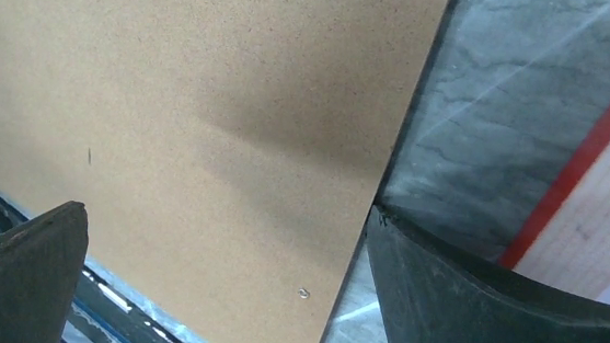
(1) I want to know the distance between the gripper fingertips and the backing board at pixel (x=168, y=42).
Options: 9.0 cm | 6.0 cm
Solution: 6.0 cm
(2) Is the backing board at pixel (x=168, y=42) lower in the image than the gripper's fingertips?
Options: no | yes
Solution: no
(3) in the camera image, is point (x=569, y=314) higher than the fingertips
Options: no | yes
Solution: no
